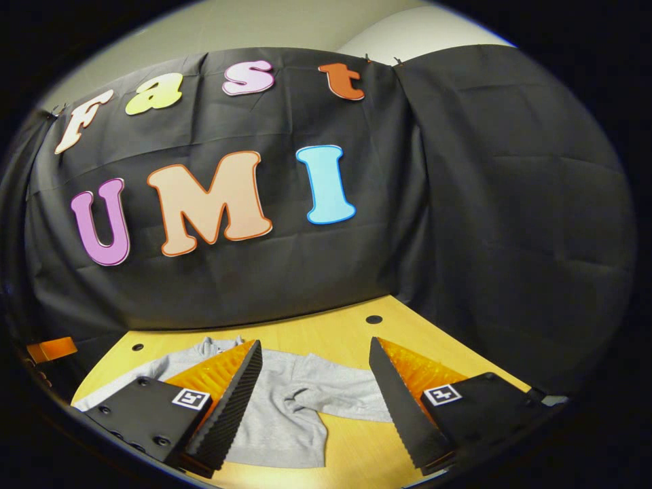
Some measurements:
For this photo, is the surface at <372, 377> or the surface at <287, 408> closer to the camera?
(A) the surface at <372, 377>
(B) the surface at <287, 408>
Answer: (B) the surface at <287, 408>
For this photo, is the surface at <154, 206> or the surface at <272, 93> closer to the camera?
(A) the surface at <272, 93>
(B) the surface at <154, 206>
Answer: (B) the surface at <154, 206>
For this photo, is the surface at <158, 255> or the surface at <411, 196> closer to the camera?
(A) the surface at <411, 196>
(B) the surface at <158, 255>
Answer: (B) the surface at <158, 255>
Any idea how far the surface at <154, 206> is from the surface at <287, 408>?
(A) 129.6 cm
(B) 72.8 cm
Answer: (B) 72.8 cm
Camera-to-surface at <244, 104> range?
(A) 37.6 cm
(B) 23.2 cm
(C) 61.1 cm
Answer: (C) 61.1 cm
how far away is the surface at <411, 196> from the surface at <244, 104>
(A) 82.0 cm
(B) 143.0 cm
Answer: (A) 82.0 cm
